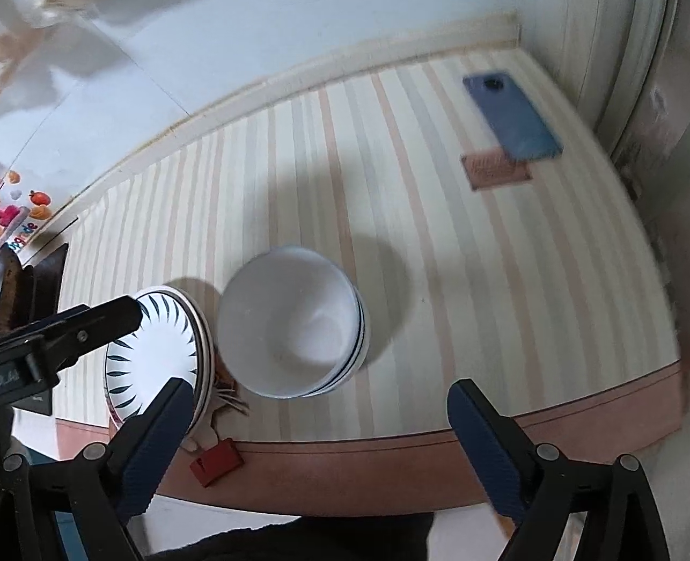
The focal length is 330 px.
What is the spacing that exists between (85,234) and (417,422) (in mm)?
727

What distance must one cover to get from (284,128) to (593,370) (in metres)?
0.490

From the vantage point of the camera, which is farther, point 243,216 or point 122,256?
point 122,256

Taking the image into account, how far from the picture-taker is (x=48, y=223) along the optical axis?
58.9 cm

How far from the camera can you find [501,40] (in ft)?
1.217

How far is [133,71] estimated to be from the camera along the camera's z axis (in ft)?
1.128

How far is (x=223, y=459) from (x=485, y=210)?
1.288 feet

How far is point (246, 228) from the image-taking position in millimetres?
405

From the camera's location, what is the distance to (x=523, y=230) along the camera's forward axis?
11.87 inches

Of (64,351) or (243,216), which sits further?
(243,216)

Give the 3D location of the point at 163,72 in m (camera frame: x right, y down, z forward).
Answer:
(-0.263, -0.316, 0.368)

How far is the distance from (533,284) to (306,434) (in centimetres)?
26.9

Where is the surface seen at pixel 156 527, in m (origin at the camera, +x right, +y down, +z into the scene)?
(-0.911, 1.241, 1.098)

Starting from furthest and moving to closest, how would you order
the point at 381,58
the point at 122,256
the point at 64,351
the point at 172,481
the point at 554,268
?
the point at 122,256
the point at 381,58
the point at 172,481
the point at 554,268
the point at 64,351

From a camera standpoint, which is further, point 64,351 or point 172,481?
point 172,481

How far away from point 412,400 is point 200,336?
0.229 meters

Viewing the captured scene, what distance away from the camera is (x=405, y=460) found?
0.271m

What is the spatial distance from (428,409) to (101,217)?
0.689 m

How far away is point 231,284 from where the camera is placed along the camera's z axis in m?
0.258

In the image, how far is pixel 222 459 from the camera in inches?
12.35

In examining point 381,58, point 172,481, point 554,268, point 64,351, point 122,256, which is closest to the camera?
point 64,351

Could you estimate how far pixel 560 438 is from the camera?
0.763ft

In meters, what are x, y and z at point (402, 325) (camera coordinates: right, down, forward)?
(0.055, 0.042, 0.313)
